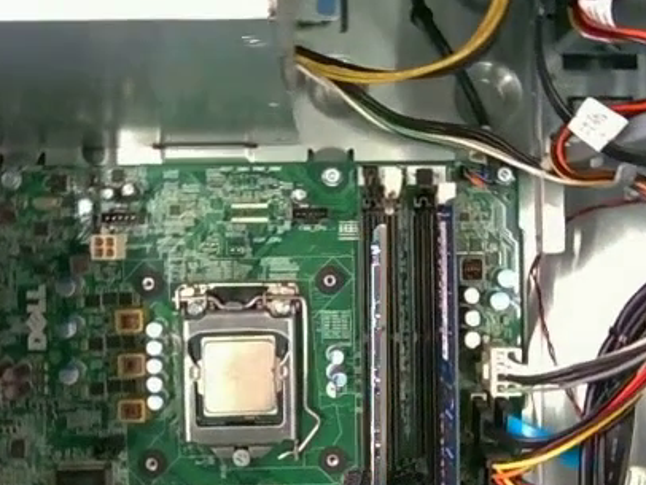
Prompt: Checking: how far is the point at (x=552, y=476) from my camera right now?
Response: 26.5 centimeters.

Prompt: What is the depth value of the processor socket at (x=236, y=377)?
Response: 25.7 centimeters.

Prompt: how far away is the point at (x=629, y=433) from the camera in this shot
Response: 21.1 centimeters.

